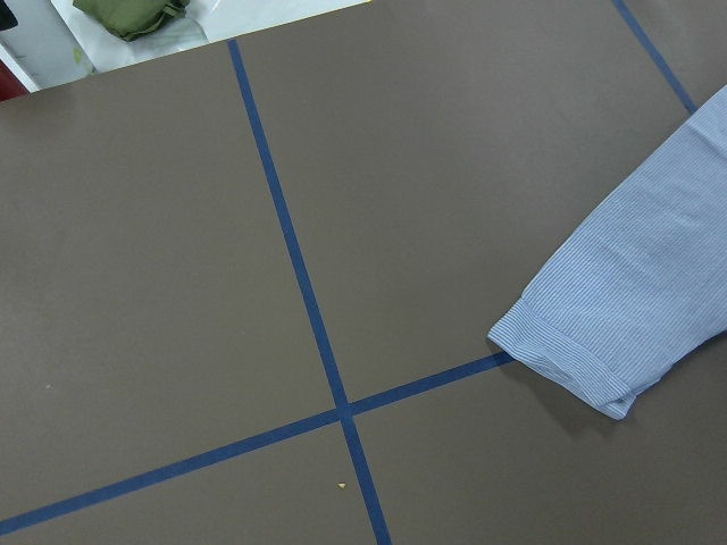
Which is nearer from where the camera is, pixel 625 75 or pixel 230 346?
pixel 230 346

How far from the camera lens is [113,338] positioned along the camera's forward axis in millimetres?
436

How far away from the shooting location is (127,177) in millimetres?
491

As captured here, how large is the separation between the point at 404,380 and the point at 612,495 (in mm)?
171

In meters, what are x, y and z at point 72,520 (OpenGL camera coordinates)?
(-0.215, -0.180, -0.387)

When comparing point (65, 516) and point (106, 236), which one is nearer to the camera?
point (65, 516)

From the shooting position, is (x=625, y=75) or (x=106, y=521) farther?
(x=625, y=75)

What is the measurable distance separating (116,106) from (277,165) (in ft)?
0.586

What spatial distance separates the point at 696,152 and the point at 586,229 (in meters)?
0.136

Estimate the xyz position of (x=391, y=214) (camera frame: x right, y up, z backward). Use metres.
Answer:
(0.024, 0.055, -0.471)

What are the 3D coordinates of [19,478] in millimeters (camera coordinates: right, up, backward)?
(-261, -154, -398)

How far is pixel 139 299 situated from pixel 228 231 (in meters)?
0.095

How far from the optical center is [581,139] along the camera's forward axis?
1.623 feet

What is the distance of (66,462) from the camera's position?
401mm

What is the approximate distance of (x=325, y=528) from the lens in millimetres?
381

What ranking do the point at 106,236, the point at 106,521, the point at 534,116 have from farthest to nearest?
the point at 534,116
the point at 106,236
the point at 106,521

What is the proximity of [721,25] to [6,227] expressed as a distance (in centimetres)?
72.7

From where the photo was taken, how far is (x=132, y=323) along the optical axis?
440mm

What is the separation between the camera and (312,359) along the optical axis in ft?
1.397

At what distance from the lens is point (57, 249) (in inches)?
18.36

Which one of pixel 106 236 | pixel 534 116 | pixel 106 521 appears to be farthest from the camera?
pixel 534 116

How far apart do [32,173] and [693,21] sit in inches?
26.61

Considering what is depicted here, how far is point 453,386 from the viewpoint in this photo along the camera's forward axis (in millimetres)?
416
